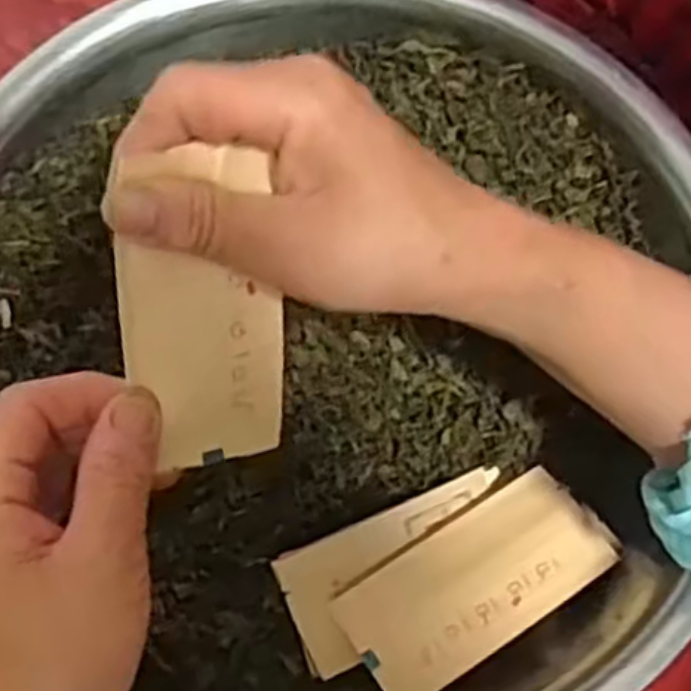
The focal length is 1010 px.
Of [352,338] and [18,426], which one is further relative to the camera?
[352,338]

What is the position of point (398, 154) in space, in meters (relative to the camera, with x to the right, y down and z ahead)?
(0.015, -0.056, 0.298)

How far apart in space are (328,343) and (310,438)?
0.130 feet

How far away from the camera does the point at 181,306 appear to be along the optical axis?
31.8cm

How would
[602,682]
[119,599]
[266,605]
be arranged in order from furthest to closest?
1. [266,605]
2. [602,682]
3. [119,599]

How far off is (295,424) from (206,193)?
136 millimetres

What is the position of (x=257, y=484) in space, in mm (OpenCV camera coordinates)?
(-36, 56, 405)

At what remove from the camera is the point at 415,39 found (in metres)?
0.467

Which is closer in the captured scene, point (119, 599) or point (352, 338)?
point (119, 599)

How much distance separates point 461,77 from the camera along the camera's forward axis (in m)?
0.453

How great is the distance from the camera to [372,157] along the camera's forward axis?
0.295 meters

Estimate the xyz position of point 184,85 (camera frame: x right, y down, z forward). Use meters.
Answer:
(-0.047, -0.075, 0.294)

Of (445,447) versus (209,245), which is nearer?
(209,245)

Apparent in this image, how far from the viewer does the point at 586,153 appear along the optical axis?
1.454 feet

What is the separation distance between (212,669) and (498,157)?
0.242 meters

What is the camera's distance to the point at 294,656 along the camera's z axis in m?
0.404

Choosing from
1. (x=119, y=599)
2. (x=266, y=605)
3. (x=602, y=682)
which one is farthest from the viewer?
(x=266, y=605)

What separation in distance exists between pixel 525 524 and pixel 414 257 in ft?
0.548

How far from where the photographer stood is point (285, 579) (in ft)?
1.335

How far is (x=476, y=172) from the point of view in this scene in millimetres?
429

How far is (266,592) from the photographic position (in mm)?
408

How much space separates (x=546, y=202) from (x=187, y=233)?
0.192m
